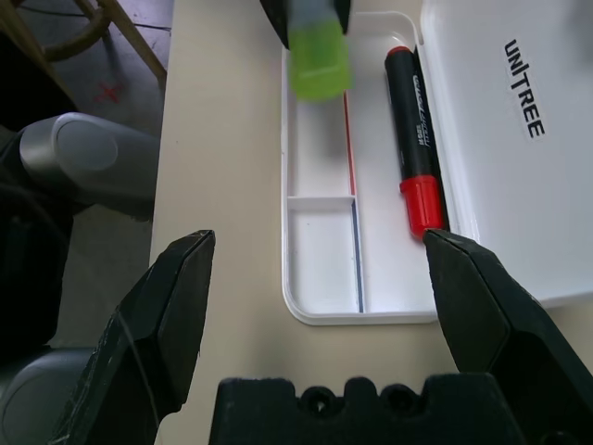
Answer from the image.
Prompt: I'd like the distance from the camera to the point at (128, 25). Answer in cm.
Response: 105.7cm

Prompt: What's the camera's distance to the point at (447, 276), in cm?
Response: 10.4cm

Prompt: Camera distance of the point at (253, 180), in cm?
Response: 21.0cm

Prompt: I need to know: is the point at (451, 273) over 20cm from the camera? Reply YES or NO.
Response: NO

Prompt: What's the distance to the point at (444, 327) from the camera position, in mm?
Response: 105mm

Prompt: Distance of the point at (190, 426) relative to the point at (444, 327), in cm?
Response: 12.5cm

